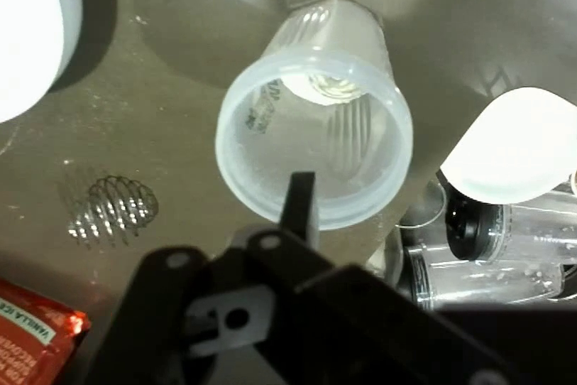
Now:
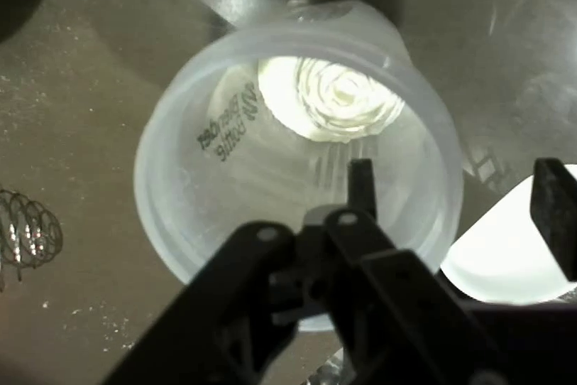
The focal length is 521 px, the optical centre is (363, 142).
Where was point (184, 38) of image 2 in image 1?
[218, 45]
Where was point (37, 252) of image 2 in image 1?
[144, 215]
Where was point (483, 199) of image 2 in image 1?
[461, 125]
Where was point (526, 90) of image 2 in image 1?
[477, 39]
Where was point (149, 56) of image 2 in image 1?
[195, 63]
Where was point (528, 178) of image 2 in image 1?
[492, 103]
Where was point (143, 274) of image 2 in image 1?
[220, 220]
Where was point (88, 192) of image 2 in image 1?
[170, 167]
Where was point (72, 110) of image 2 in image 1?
[147, 111]
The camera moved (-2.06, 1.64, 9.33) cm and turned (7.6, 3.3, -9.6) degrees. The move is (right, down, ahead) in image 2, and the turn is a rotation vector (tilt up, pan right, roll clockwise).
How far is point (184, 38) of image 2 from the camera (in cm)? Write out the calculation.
Same point in image 1: (218, 45)
Lens distortion: small
Without the rotation = (218, 45) rotated by (-7.6, -3.3, 9.6) degrees = (201, 89)
Shift in y = 89 - 38 = 51 px
Pixels from centre = 89 - 142 = -53 px
Depth = (focal length * move down - pixels from centre * move ahead) / shift = (521 * 1.64 - (-53) * 9.33) / 51 = (854.44 - (-494.49)) / 51 = 1348.93 / 51 = 26.4 cm
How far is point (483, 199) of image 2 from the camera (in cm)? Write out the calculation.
Same point in image 1: (461, 125)
Lens distortion: small
Without the rotation = (461, 125) rotated by (-7.6, -3.3, 9.6) degrees = (427, 208)
Shift in x = 427 - 483 = -56 px
Pixels from centre = 427 - 363 = 64 px
Depth = (focal length * move right - pixels from centre * move ahead) / shift = (521 * (-2.06) - 64 * 9.33) / (-56) = (-1073.26 - 597.12) / (-56) = -1670.38 / (-56) = 29.8 cm
